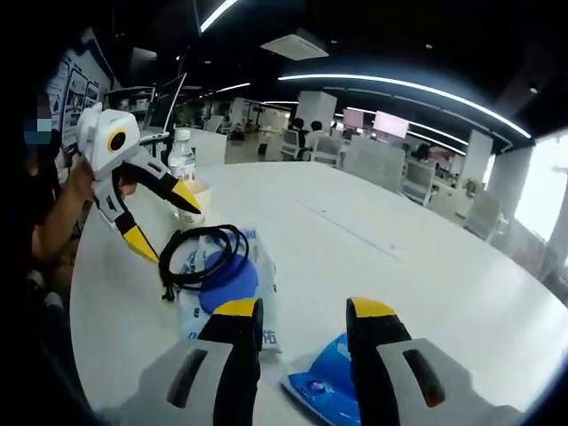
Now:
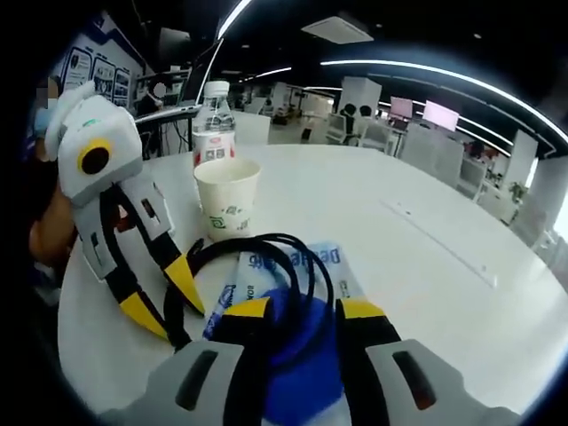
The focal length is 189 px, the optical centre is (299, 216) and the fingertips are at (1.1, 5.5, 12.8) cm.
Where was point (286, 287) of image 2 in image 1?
[223, 249]
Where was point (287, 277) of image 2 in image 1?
[224, 244]
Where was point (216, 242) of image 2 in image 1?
[187, 230]
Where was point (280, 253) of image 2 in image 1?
[223, 233]
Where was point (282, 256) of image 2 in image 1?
[224, 235]
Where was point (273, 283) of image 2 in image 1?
[217, 248]
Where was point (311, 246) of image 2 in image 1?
[241, 229]
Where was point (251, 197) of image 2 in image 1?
[207, 204]
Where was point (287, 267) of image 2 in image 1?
[225, 240]
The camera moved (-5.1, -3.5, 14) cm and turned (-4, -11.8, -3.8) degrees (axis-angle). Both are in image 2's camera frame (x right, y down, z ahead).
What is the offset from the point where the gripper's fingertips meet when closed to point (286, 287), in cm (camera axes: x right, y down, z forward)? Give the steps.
Match in image 1: (223, 249)
Lens distortion: small
With the camera's turn undone = (223, 249) rotated by (4, 11.8, 3.8) degrees = (264, 230)
Disparity in y = 230 − 287 = -57 px
Pixels from centre = 230 − 216 = 14 px
Depth = (focal length × move down − pixels from centre × move ahead) / disparity = (189 × (-3.5) − 14 × 14) / (-57) = (-661.5 − 196) / (-57) = -857.5 / (-57) = 15.0 cm
Right of the camera ≈ -1.1 cm
Down from the camera ≈ 5.9 cm
Offset = (right, down, depth) − fingertips = (-1.1, 5.9, 15.0) − (1.1, 5.5, 12.8) = (-2.2, 0.4, 2.2) cm
Between the fingers? no
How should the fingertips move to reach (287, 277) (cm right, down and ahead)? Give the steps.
Match in image 1: (224, 244)
Lens distortion: small
With the camera's turn undone = (224, 244) rotated by (4, 11.8, 3.8) degrees = (265, 226)
Disparity in y = 226 − 277 = -51 px
Pixels from centre = 226 − 216 = 10 px
Depth = (focal length × move down − pixels from centre × move ahead) / disparity = (189 × (-3.5) − 10 × 14) / (-51) = (-661.5 − 140) / (-51) = -801.5 / (-51) = 15.7 cm
Right of the camera ≈ -1.1 cm
Down from the camera ≈ 5.2 cm
Offset = (right, down, depth) − fingertips = (-1.1, 5.2, 15.7) − (1.1, 5.5, 12.8) = (-2.2, -0.3, 2.9) cm
Between the fingers? no
